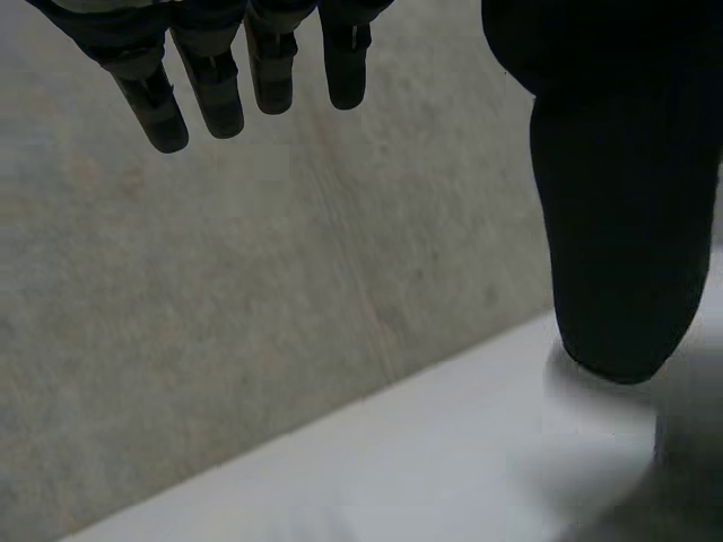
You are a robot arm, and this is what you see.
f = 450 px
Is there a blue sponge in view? No, there isn't.
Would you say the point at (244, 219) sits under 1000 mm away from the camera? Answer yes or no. yes
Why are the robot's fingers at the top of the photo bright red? They aren't red; the fingers are black or very dark.
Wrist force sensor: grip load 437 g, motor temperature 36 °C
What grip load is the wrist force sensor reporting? The wrist force sensor reports a grip load of 437 g.
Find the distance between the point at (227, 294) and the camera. approximately 621 mm
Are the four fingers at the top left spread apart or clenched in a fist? Spread apart
